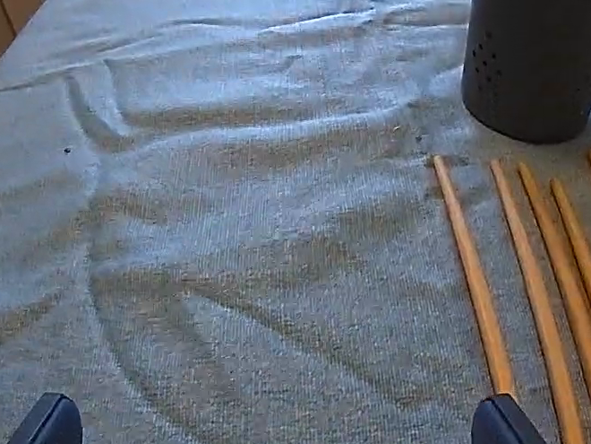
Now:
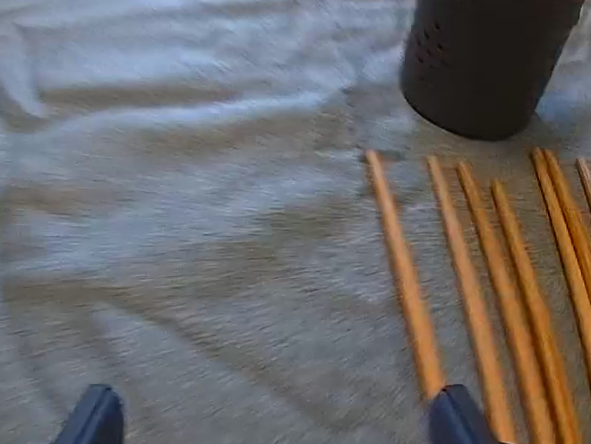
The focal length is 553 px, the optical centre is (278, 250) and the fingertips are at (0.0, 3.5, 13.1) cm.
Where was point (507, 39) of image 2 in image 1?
[552, 43]
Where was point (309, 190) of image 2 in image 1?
[380, 192]
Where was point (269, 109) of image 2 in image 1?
[340, 124]
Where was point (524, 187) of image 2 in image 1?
[582, 185]
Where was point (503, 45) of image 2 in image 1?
[549, 49]
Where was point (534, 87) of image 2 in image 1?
[584, 90]
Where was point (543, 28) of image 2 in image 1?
[585, 31]
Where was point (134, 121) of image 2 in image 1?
[217, 138]
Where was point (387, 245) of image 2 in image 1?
[454, 238]
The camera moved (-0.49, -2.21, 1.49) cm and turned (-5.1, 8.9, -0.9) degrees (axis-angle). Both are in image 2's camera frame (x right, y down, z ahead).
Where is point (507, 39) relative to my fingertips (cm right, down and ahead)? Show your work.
Match in image 1: (552, 43)
Lens distortion: too large to triangulate
Depth by eye: about 20.5 cm
Right of the camera: about 9.6 cm
Down from the camera: about -8.8 cm
Offset = (right, down, depth) - fingertips = (9.6, -8.8, 20.5) - (0.0, 3.5, 13.1) = (9.6, -12.3, 7.4) cm
Would closing now pinch that exact spot? no
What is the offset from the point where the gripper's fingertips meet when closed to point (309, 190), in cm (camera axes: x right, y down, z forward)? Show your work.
Match in image 1: (380, 192)
Lens distortion: small
Corrected for the turn = (380, 192) rotated by (5.1, -8.9, 0.9) degrees = (295, 144)
Shift in y = 144 - 190 = -46 px
Pixels from centre = 144 - 250 = -106 px
Depth = (focal length * move down - pixels from centre * move ahead) / shift = (553 * (-2.21) - (-106) * 1.49) / (-46) = (-1222.13 - (-157.94)) / (-46) = -1064.19 / (-46) = 23.1 cm
Right of the camera = (x - centre x) * depth / focal length = (309 - 278) * 23.1 / 553 = 1.3 cm
Down from the camera = (y - centre y) * depth / focal length = (190 - 250) * 23.1 / 553 = -2.5 cm
Offset = (right, down, depth) - fingertips = (1.3, -2.5, 23.1) - (0.0, 3.5, 13.1) = (1.3, -6.0, 10.0) cm
Would closing now pinch that exact spot? no
